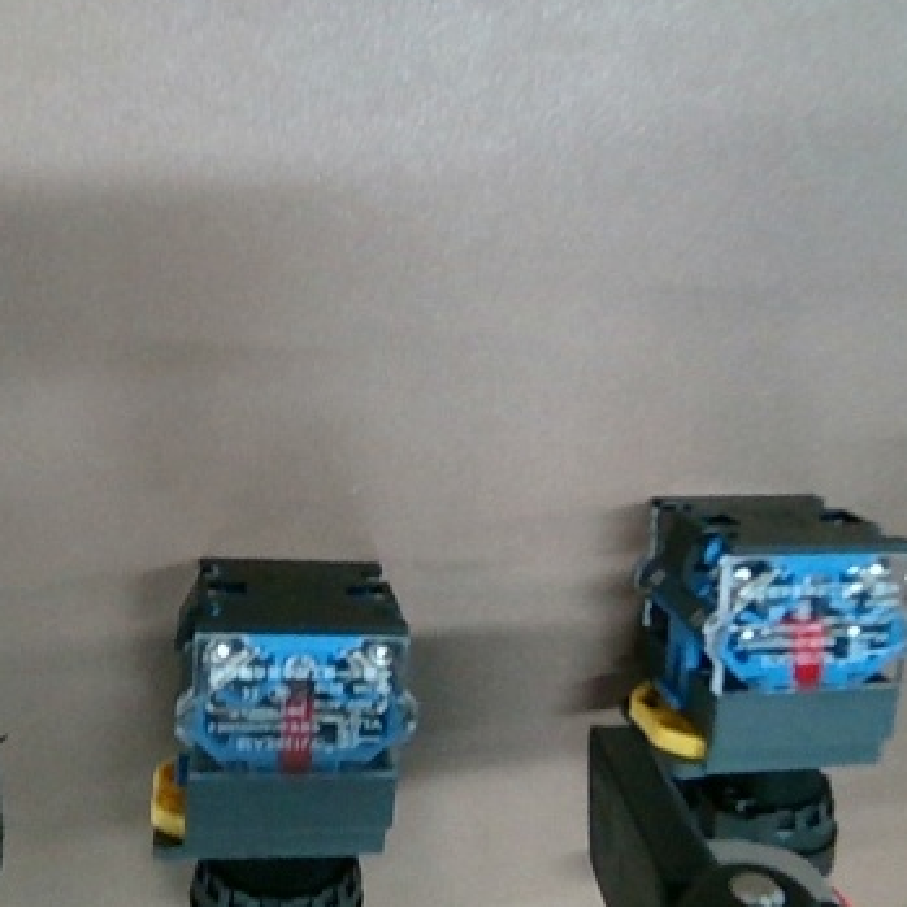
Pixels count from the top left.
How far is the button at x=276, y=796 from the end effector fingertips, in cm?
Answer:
1.2
